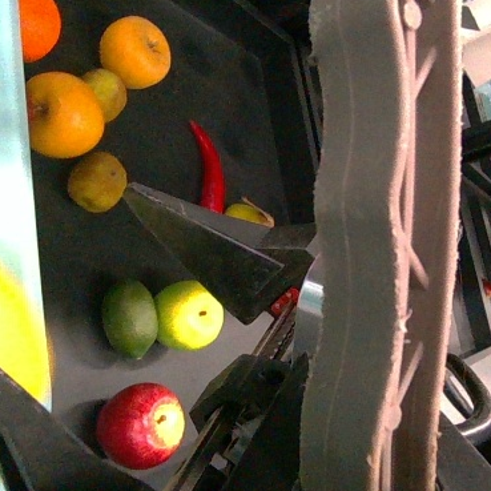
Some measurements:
[request] Before I do anything, I need to know how wide the red apple at x=143, y=423 is. [inches] Spell it out.
[reply] Three inches
[request] Please report the distance between the lens and the red apple at x=143, y=423. [inches] Spell it out.
[reply] Nineteen inches
[request] How much distance lies between the red chilli at x=210, y=168 and the ribbed grey strip at x=370, y=269, point to point in inches? Spell it out.
[reply] Twenty-eight inches
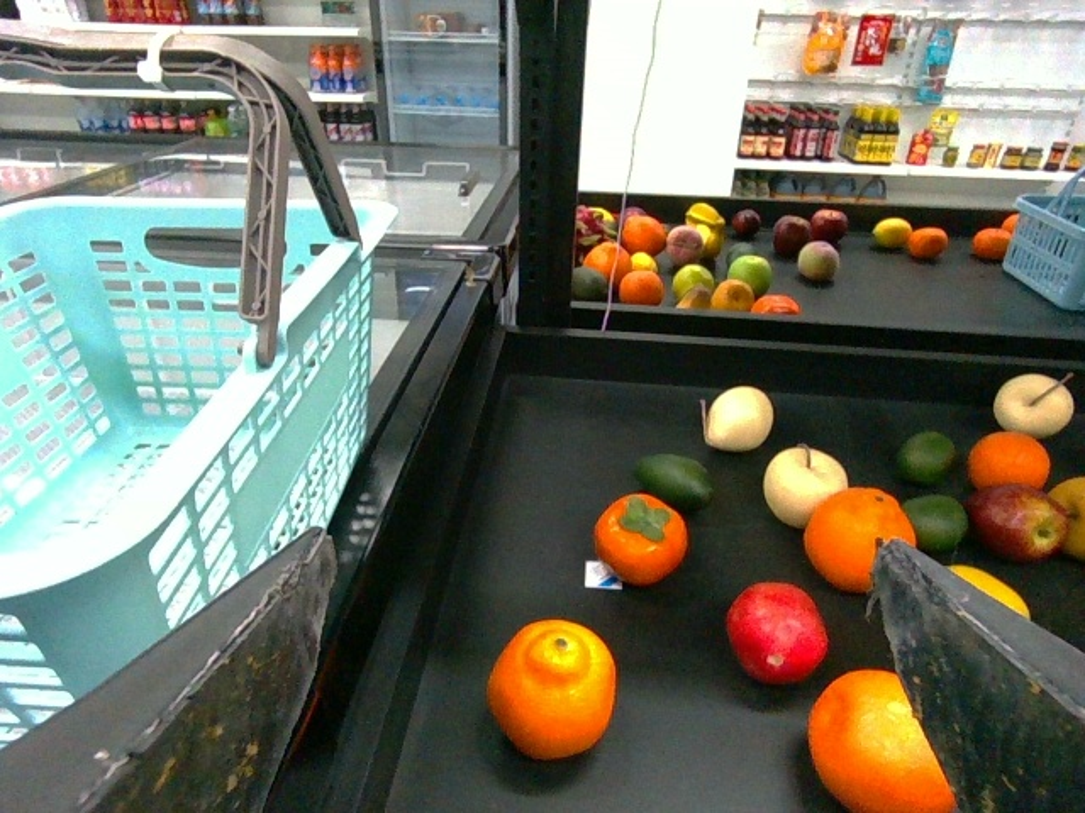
[request] Before I do anything, I need to know how wide the red pomegranate at x=777, y=632 is. [inches] Spell it out.
[reply] Three inches
[request] Please report the distance between the lens and the turquoise basket at x=153, y=390. [inches] Spell it out.
[reply] Twenty-one inches
[request] How much distance lies between the red pomegranate at x=777, y=632 and the turquoise basket at x=153, y=390, point to point in inches? Spell it out.
[reply] Twenty-one inches
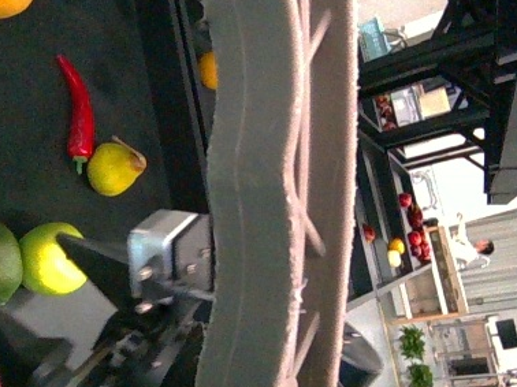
[request] Before I do anything, I need to know how wide the pear at x=118, y=167 is. [inches] Spell it out.
[reply] Three inches
[request] Please report the distance between the lens and the pear at x=118, y=167. [inches] Spell it out.
[reply] Twenty-eight inches
[request] How much distance lies between the red chili at x=78, y=112 and the pear at x=118, y=167, point to point in inches? Spell it out.
[reply] Four inches
